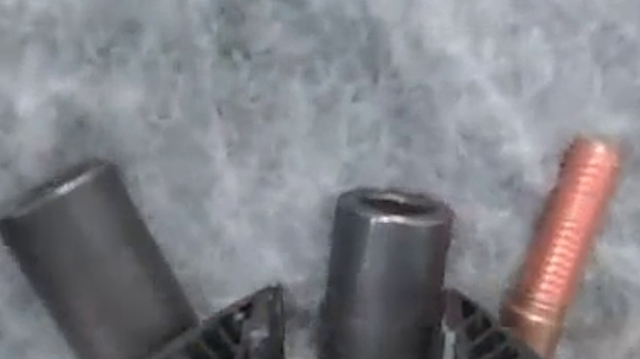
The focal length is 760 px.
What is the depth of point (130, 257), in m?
0.117
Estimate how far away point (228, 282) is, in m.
0.129
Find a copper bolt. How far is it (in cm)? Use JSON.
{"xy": [561, 240], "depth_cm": 12.8}
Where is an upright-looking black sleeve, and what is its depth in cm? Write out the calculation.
Position in the image: (383, 302)
Edge pixels: (321, 304), (442, 314)
Size in pixels = sqrt((442 - 321)^2 + (314 - 304)^2) = 121 px
Real size ≈ 2.0 cm
Depth = focal length * real size / size in pixels = 760 * 2.0 / 121 = 12.6 cm
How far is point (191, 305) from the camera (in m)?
0.126
